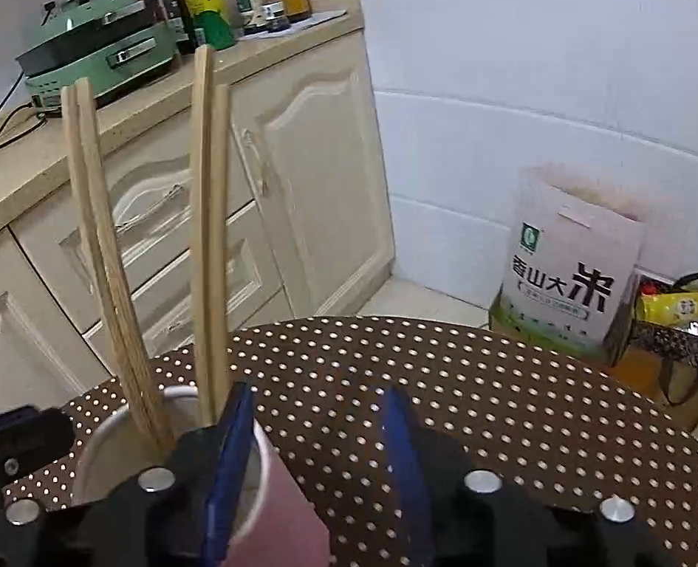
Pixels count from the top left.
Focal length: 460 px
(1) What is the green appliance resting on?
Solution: the kitchen counter
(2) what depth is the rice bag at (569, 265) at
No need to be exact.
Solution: Roughly 74 cm.
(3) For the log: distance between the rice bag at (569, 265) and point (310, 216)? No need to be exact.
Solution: Roughly 52 cm.
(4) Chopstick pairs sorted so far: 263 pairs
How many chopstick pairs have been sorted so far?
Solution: So far, 263 pairs have been sorted.
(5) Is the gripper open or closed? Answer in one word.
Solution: Open
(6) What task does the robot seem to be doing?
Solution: handling chopsticks at a cup
